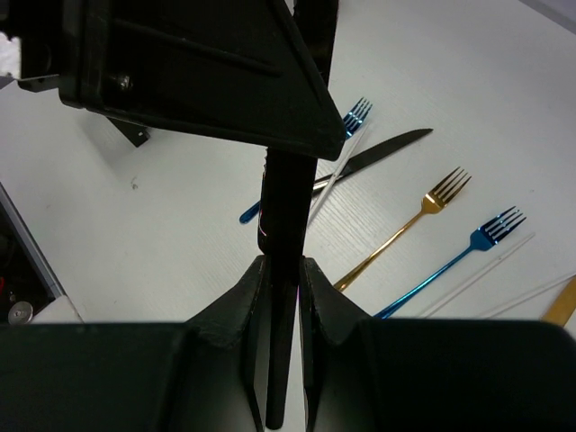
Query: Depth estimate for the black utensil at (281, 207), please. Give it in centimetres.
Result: Roughly 14.0 centimetres
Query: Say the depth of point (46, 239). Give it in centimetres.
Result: Roughly 43.7 centimetres
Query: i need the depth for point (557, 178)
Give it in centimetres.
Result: Roughly 39.3 centimetres
